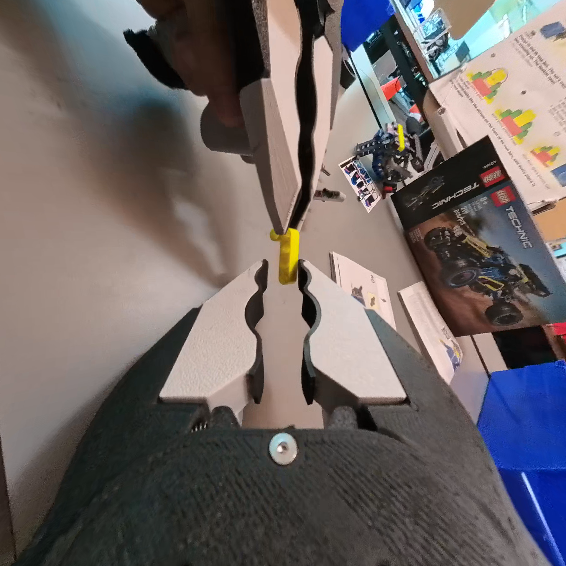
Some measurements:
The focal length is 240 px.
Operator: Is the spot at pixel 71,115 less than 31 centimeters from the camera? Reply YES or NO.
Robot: YES
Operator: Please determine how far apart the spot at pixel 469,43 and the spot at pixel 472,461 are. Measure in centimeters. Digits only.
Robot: 648.8
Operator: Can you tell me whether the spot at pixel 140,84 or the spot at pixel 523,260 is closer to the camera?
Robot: spot at pixel 140,84
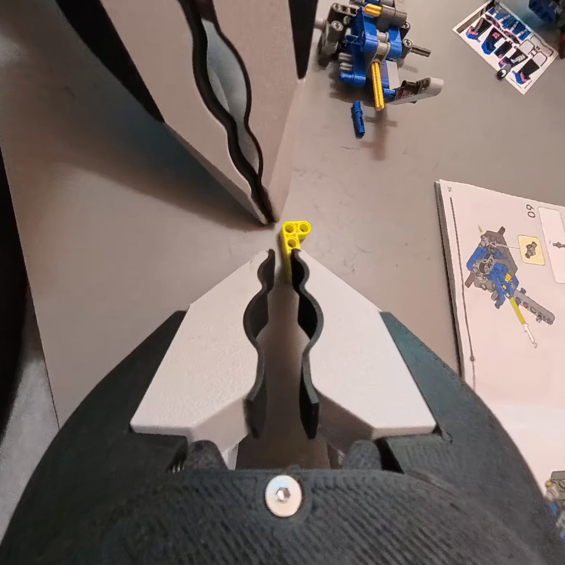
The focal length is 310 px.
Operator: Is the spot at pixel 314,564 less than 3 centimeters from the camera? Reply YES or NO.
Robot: NO
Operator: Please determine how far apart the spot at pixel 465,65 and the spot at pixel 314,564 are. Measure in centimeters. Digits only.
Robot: 32.3
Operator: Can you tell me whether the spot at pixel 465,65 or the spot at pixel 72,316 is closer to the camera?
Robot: spot at pixel 72,316
